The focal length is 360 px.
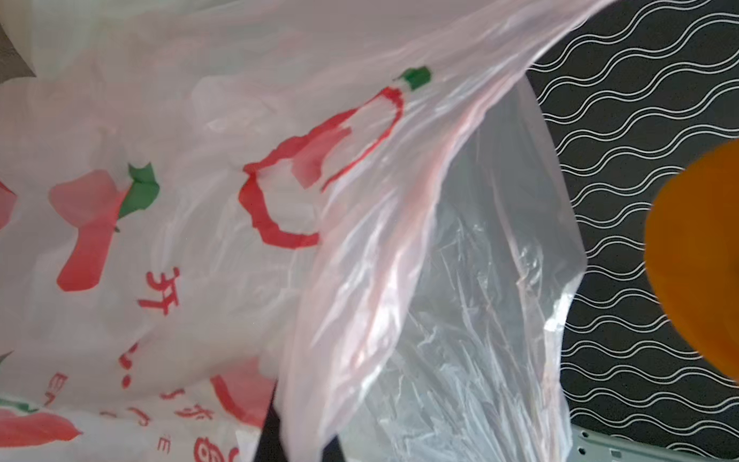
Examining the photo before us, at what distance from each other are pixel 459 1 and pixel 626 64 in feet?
2.019

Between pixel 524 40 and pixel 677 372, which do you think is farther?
pixel 677 372

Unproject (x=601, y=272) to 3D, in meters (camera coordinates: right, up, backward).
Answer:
(0.368, -0.058, -0.674)

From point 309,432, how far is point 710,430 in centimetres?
82.7

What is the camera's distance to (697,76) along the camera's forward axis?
0.539 meters

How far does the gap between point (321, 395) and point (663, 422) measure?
2.699 feet

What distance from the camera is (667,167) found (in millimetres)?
588

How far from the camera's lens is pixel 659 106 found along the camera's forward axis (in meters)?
0.567

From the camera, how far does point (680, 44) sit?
1.757ft

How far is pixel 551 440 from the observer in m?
0.155

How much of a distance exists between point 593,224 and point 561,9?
661mm

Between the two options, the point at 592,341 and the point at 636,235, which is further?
the point at 592,341

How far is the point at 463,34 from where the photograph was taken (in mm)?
79

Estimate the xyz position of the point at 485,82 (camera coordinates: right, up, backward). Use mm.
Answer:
(22, 27, -72)

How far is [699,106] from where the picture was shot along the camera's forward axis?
549 millimetres

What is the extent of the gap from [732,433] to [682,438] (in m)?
0.061

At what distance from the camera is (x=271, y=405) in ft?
0.277

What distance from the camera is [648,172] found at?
59.9 cm

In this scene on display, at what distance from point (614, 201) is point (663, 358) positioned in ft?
0.803

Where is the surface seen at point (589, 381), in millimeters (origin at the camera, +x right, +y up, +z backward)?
(376, -243, -741)

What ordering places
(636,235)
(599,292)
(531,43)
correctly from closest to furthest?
(531,43) < (636,235) < (599,292)

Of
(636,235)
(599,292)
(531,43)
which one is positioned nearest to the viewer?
(531,43)
